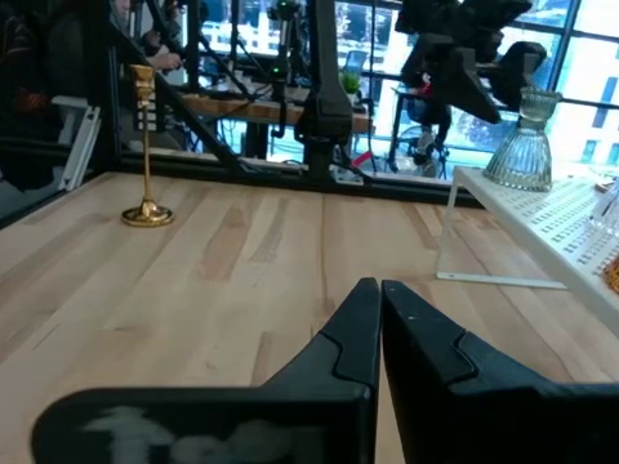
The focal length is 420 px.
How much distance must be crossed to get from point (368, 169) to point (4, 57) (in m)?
0.666

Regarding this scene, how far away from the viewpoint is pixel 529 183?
385 mm

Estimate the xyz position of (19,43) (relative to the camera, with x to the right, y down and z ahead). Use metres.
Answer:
(-0.492, -0.323, 0.754)

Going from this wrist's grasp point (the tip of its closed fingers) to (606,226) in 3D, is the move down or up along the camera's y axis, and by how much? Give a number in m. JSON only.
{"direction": "up", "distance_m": 0.022}

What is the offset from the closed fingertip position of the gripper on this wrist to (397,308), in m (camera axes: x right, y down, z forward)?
(-0.003, -0.002, -0.023)

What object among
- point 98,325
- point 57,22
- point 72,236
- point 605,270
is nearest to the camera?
point 605,270

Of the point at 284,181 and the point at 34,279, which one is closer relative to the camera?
the point at 34,279

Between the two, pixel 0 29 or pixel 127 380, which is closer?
pixel 127 380

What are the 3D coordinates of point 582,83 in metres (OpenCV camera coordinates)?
(2.543, -1.391, 3.638)

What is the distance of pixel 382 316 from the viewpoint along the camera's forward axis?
3.46 inches

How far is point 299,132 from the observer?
74.9 centimetres

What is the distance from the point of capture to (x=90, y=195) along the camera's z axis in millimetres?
649

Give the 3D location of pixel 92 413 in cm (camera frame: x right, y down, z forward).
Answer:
(-1.7, 1.5, 3.5)

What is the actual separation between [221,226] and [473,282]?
0.339 metres

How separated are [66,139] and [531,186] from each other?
751mm

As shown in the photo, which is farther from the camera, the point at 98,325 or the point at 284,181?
the point at 284,181

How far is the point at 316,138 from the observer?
29.13 inches

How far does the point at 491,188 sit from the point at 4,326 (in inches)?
17.03

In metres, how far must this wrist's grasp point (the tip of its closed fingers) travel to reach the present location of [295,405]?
0.076

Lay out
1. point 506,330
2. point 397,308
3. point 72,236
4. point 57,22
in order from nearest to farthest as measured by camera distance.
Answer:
point 397,308 < point 506,330 < point 72,236 < point 57,22

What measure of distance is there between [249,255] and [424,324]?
44.4cm

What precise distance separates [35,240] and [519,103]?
564mm

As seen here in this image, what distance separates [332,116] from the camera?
0.701m

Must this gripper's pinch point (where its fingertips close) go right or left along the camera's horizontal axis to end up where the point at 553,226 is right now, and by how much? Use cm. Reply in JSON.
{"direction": "right", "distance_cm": 16.1}

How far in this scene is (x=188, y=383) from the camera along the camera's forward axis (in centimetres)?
31.8

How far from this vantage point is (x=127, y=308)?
0.398 meters

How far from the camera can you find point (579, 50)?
11.605 feet
